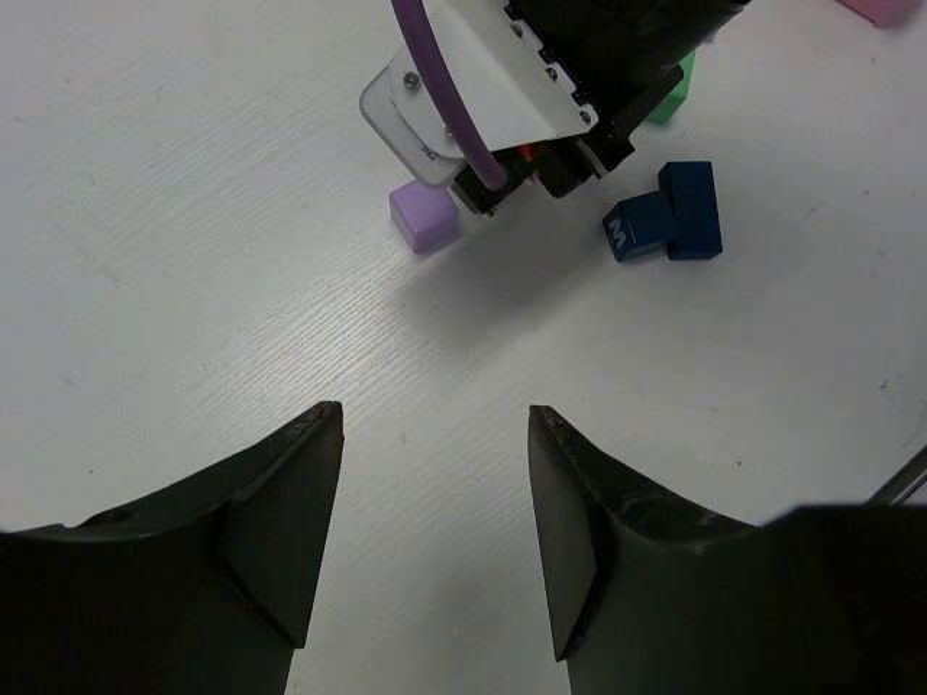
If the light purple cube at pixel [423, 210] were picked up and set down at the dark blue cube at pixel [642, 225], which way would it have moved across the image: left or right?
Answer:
right
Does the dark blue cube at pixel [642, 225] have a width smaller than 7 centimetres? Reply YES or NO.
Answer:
YES
